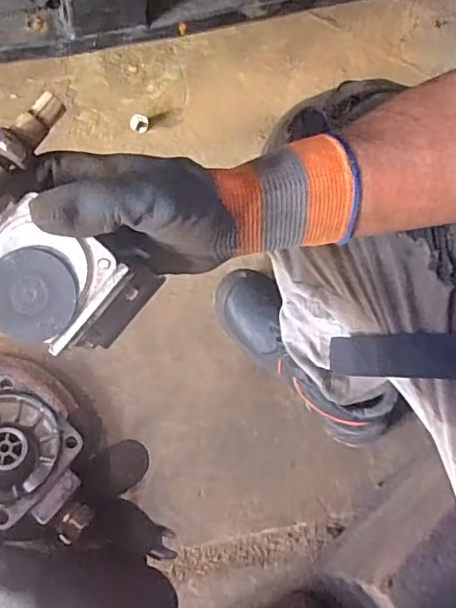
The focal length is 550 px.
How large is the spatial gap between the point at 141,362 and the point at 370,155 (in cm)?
49.7

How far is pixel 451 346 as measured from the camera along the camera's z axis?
1.357 ft

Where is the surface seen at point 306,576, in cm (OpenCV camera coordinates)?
(8.7, 32.8, 71.9)

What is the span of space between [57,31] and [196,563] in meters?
0.625

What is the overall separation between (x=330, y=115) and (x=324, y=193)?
0.104m

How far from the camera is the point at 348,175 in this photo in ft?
1.048

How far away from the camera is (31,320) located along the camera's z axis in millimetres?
274

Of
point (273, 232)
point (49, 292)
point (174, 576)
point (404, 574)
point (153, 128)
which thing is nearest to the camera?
point (49, 292)

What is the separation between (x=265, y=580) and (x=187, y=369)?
27.1 cm

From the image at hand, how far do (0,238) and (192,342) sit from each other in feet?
1.675

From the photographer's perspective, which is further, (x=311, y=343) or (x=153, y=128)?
(x=153, y=128)

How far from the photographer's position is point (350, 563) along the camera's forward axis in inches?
24.38

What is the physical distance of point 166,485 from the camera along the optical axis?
730 mm

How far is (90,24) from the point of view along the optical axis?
454 millimetres

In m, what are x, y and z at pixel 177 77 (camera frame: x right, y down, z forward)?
(-0.092, -0.400, 0.932)

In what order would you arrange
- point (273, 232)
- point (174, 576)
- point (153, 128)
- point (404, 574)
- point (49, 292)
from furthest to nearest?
point (153, 128)
point (174, 576)
point (404, 574)
point (273, 232)
point (49, 292)

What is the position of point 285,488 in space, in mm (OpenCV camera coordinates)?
(66, 235, 747)

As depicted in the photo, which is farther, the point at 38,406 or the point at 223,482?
the point at 223,482

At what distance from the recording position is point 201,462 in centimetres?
73.3

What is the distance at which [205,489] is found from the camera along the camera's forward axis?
72.8 cm

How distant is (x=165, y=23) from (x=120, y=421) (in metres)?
0.498

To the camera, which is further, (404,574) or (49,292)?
(404,574)

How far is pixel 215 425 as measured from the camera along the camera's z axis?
0.752 meters
